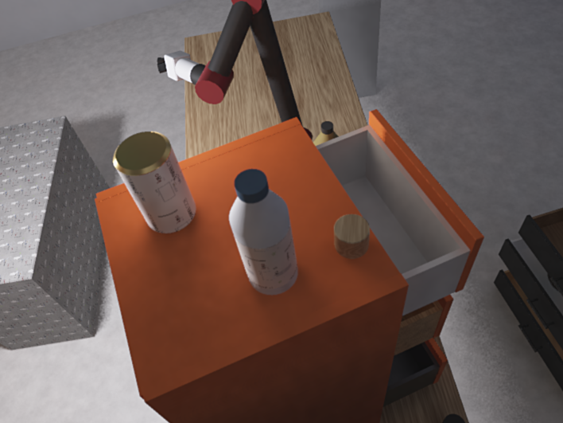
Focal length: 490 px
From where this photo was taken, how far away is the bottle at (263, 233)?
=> About 0.458 metres
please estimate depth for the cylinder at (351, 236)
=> About 0.547 metres
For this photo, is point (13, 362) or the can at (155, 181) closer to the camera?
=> The can at (155, 181)
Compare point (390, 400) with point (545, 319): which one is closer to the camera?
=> Point (390, 400)
